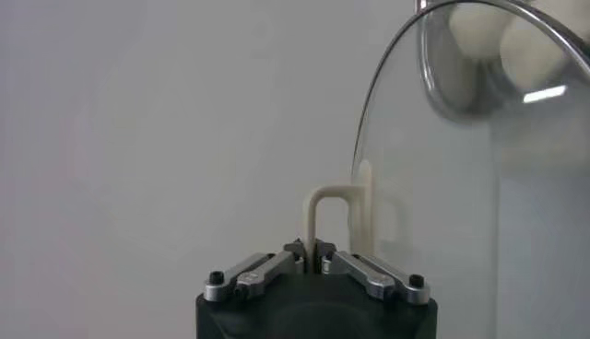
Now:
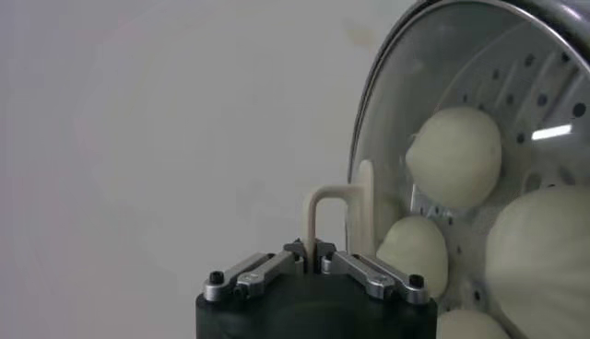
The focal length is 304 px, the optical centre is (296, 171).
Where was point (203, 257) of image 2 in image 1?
[265, 106]
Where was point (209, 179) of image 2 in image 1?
[272, 34]
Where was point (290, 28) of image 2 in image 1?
out of view
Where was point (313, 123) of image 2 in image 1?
out of view
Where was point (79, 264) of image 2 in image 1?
[156, 108]
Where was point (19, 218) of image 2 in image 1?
[106, 66]
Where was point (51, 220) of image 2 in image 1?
[132, 68]
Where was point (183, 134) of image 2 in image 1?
out of view
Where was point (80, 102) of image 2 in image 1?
out of view
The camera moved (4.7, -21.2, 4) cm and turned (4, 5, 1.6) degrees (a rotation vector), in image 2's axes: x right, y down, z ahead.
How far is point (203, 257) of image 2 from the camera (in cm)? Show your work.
Match in image 1: (265, 106)
Lens distortion: small
Without the rotation = (265, 106) rotated by (-4, -5, -1.6) degrees = (237, 128)
Disparity in y = 128 - 257 = -129 px
Pixels from centre = 128 - 171 = -43 px
Depth = (focal length · move down - pixels from centre · move ahead) / disparity = (304 · (-21.2) - (-43) · 4) / (-129) = (-6444.8 - (-172)) / (-129) = -6272.8 / (-129) = 48.6 cm
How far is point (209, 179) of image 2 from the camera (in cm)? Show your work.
Match in image 1: (272, 34)
Lens distortion: small
Without the rotation = (272, 34) rotated by (-4, -5, -1.6) degrees = (243, 59)
Disparity in y = 59 - 179 = -120 px
Pixels from centre = 59 - 171 = -112 px
Depth = (focal length · move down - pixels from centre · move ahead) / disparity = (304 · (-21.2) - (-112) · 4) / (-120) = (-6444.8 - (-448)) / (-120) = -5996.8 / (-120) = 50.0 cm
